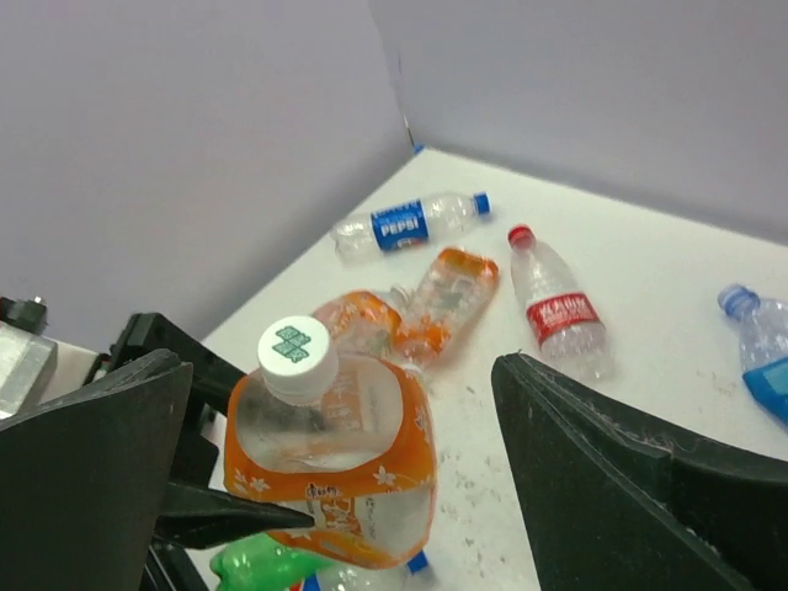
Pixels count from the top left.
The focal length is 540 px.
**Question:** Does the cap at (297, 346) lie left or right of the jaws? Reply in plain English.
**Answer:** Left.

**Question:** tcp to the cap at (297, 346) along the approach axis, how far
Reply in plain English.
**Answer:** Approximately 32 mm.

